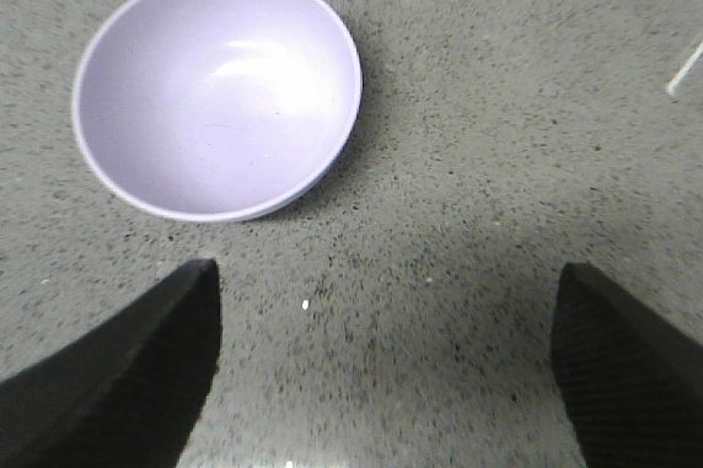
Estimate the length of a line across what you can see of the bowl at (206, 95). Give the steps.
Actual size ≈ 13.6 cm
Opposite edges: (73, 95), (360, 95)
Size in the image = 360 - 73 = 287 px
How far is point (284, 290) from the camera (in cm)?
30.9
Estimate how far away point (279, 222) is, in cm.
32.2
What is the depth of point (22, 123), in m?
0.345
